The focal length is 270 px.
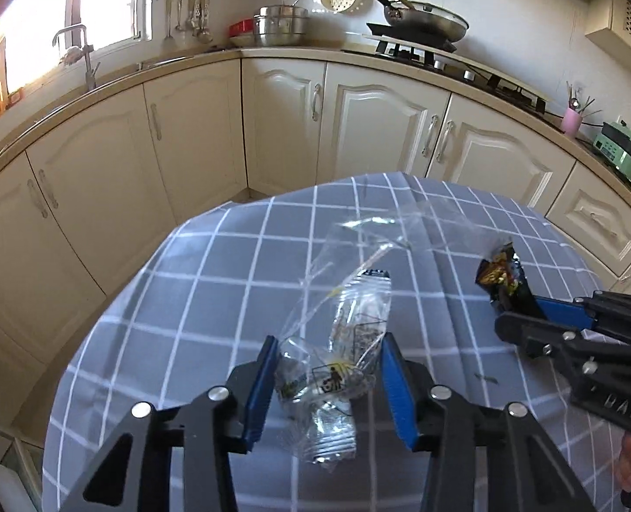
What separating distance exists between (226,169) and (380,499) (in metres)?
1.25

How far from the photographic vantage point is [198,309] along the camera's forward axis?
139 mm

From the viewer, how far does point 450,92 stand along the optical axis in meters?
0.57

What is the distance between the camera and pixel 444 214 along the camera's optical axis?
212mm

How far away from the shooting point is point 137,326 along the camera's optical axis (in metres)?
0.13

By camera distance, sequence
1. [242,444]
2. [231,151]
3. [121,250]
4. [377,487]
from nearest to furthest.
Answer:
[242,444], [377,487], [121,250], [231,151]

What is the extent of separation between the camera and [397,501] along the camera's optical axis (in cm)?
7.5

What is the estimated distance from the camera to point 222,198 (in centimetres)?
119.7

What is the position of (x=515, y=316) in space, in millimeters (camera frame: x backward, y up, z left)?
(-118, -32, -112)

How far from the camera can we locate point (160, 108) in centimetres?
70.1

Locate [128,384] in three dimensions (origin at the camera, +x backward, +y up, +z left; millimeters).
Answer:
(-104, -65, 100)

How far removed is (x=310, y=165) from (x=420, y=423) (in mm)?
1052

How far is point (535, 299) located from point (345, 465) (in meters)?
0.15

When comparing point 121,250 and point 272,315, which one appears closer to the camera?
point 272,315

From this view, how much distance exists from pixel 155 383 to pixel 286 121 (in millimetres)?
1034

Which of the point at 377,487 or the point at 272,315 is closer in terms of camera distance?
the point at 377,487

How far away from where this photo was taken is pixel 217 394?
0.239ft

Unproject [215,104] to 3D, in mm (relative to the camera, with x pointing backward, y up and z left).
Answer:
(-889, 601, 396)

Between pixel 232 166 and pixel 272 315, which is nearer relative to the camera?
pixel 272 315

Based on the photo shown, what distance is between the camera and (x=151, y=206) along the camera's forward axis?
0.87 metres

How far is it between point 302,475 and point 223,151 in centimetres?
118.6

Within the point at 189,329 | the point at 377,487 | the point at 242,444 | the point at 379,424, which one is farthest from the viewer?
the point at 189,329

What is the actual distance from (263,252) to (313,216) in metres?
0.05
